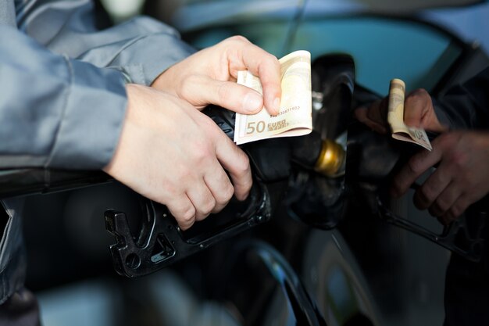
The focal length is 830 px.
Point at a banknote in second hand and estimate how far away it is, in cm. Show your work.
Pixel: (289, 103)
Edge pixels: (239, 144), (310, 55)
Apparent span = √((310 − 239)² + (144 − 55)²) = 114 px
True span ≈ 10.2 cm
Distance from the camera = focal length × true span ÷ apparent span = 830 × 10.2 ÷ 114 = 74.3 cm
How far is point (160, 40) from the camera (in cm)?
94.1
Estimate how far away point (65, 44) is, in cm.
101.2
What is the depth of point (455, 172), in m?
0.69
